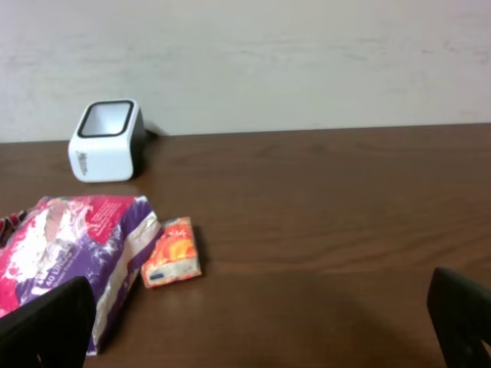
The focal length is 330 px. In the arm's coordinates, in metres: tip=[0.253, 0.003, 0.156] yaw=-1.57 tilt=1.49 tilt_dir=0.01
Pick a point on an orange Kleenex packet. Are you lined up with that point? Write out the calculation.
Orange Kleenex packet: at (172, 266)
Where the gripper would land, going straight down: below the image
Error right in the image ≈ -0.083 m
Error up in the image ≈ 0.155 m
Image right, in the arm's axes = (cos(yaw), sin(yaw)) = (cos(-1.57), sin(-1.57)) = (0.001, -1.000)
Image up, in the arm's axes = (-sin(yaw), cos(yaw)) = (1.000, 0.001)
Move = error right · image right + error up · image up = -0.083 · (0.001, -1.000) + 0.155 · (1.000, 0.001) = (0.155, 0.083) m
Goal = tip + move = (0.253, 0.003) + (0.155, 0.083) = (0.408, 0.086) m
Length of the move = √(0.155² + 0.083²) = 0.176 m
Lined up (within 0.02 m)? 0.176 ≥ 0.02, so no
